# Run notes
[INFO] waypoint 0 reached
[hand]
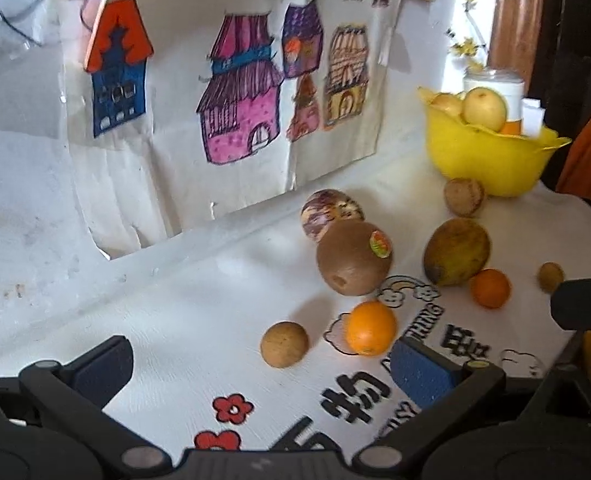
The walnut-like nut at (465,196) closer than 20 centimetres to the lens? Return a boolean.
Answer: false
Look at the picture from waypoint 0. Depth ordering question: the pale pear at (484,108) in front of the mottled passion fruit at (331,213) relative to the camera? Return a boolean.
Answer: false
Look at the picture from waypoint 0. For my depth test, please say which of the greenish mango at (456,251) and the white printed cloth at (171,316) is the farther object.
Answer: the greenish mango
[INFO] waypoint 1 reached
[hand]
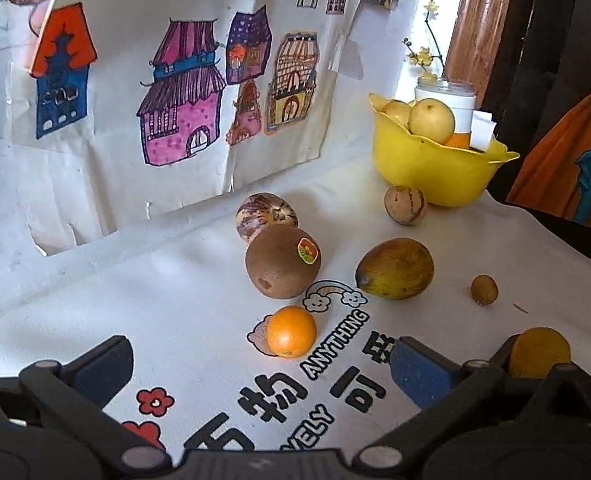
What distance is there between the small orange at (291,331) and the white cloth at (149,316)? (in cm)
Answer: roughly 10.0 centimetres
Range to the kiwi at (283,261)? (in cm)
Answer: roughly 29.1 centimetres
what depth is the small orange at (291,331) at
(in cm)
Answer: roughly 25.7 centimetres
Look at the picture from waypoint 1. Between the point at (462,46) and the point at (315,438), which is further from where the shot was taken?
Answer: the point at (462,46)
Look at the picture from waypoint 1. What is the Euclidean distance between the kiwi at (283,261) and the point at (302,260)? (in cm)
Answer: roughly 1.5 centimetres
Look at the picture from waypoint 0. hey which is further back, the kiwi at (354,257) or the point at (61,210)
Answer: the kiwi at (354,257)
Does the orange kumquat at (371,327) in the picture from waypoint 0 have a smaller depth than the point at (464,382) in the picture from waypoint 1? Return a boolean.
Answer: false
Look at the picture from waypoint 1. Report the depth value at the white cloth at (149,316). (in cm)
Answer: roughly 26.7 centimetres
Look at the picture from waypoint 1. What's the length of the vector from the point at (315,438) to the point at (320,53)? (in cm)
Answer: roughly 36.3 centimetres
